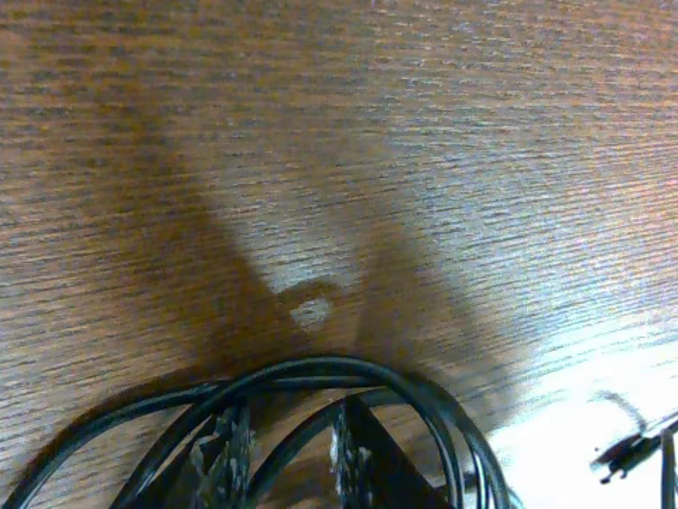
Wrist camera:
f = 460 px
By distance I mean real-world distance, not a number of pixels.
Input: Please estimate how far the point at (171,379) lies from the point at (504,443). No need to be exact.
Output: 11 cm
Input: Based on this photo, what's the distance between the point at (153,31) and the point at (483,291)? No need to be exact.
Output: 9 cm
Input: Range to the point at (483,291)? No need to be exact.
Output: 12 cm
